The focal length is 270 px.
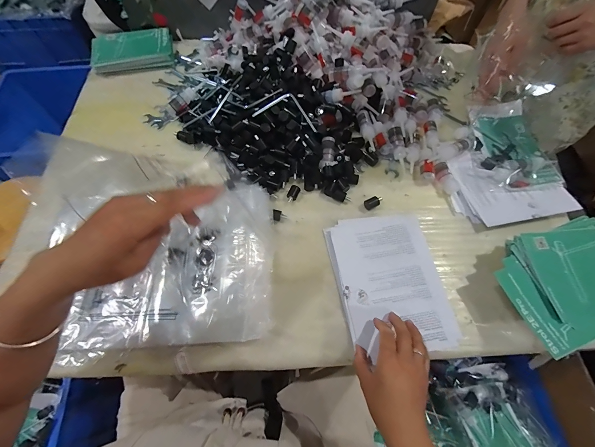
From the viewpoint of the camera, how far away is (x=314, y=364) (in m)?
0.41

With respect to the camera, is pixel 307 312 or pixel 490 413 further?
pixel 490 413

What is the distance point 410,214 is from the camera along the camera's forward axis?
50.3 centimetres

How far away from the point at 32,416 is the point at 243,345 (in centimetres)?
63.3

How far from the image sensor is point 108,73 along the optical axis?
646 millimetres

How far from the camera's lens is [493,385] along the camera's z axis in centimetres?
69.1

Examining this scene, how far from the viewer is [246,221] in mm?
454

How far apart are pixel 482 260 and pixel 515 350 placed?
0.469ft

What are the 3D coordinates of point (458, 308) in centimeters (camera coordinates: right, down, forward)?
(25.9, 13.6, 43.3)

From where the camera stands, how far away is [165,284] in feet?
1.39

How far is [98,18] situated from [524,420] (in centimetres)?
208.3

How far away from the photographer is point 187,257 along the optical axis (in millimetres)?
439

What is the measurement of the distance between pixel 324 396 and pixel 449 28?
1.82 meters

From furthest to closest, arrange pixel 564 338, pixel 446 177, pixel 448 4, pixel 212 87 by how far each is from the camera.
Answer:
pixel 448 4 > pixel 212 87 > pixel 446 177 > pixel 564 338

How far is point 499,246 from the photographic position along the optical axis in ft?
1.57

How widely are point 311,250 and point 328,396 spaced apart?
10.38 inches

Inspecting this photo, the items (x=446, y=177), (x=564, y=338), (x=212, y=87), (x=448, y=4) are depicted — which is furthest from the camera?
(x=448, y=4)

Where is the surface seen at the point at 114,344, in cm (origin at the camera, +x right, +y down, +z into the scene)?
(-27.0, 17.8, 39.6)

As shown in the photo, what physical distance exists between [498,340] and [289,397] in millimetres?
375

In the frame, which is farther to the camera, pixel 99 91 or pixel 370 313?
pixel 99 91

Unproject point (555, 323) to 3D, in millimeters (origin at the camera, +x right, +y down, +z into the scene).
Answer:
(362, 140, 376)

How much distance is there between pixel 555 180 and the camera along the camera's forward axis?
0.55 meters
